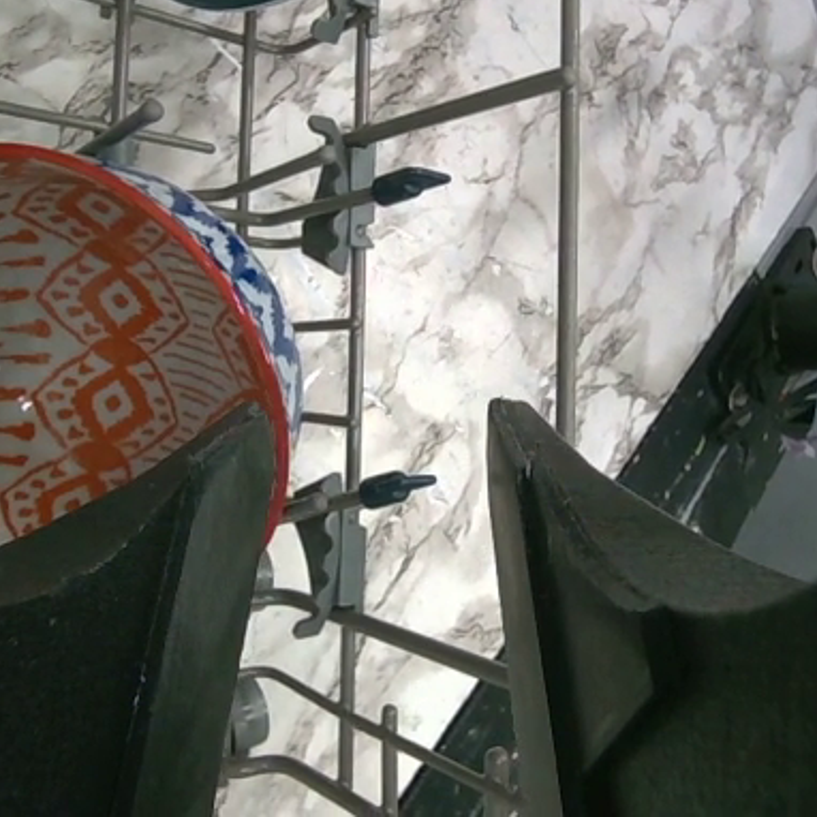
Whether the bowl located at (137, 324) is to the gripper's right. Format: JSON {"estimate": false}
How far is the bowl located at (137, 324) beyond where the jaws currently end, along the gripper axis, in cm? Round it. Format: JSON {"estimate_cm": 6}
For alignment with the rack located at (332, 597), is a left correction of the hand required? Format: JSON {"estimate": true}
